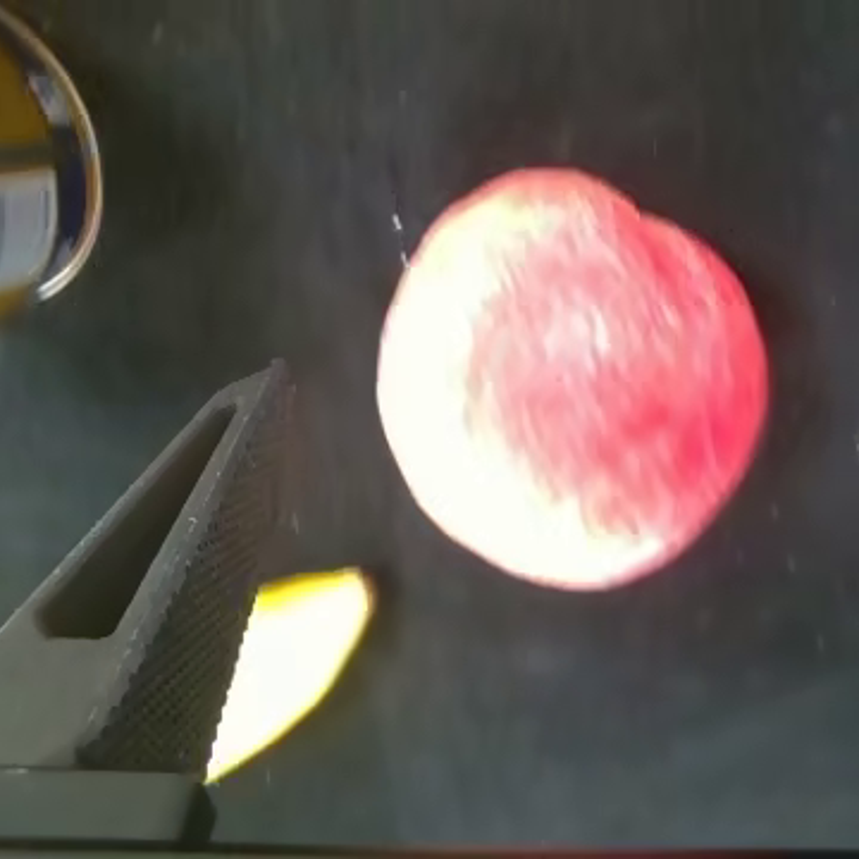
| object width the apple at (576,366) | 5.9 centimetres |
